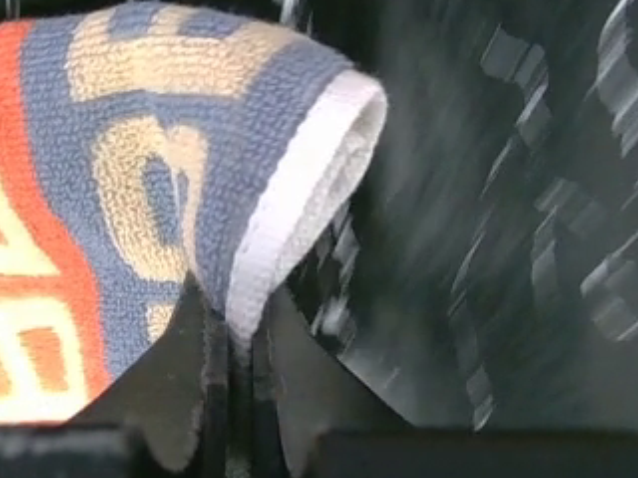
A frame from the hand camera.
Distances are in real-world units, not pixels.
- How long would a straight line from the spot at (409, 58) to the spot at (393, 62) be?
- I'd say 0.4 centimetres.
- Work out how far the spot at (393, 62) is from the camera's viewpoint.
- Estimated at 19.6 centimetres.
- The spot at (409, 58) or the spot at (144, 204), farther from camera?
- The spot at (409, 58) is more distant.
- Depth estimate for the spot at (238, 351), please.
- It's roughly 10.7 centimetres from the lens.
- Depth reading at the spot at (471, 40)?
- Close to 19.6 centimetres.
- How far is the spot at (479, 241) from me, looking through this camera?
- Roughly 21.2 centimetres from the viewpoint.
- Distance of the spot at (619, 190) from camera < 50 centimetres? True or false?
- true
